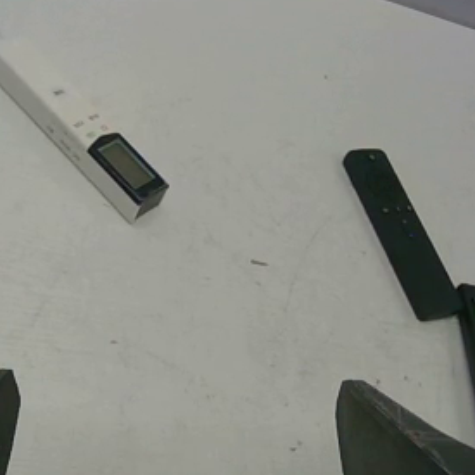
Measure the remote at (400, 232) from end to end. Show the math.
Real span ≈ 14.9 cm
Opposite edges: (359, 150), (443, 317)
Apparent span = √((443 − 359)² + (317 − 150)²) = 187 px
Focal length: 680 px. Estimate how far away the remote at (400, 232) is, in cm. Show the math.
Distance = focal length × real span / apparent span = 680 × 14.9 / 187 = 54.2 cm
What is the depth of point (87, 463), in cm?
36.5
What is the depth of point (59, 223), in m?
0.429
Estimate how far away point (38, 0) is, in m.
0.516
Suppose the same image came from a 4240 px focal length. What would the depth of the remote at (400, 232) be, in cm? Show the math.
Distance = focal length × real span / apparent span = 4240 × 14.9 / 187 = 337.8 cm
